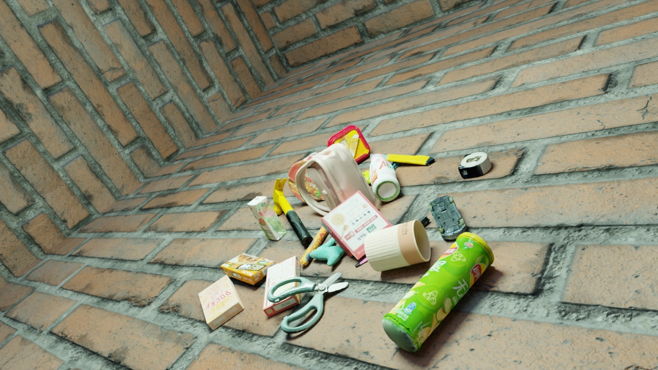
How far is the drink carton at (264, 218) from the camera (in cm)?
128.5
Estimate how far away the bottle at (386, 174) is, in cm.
123.9
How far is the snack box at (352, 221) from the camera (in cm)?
105.3
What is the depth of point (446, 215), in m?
0.946
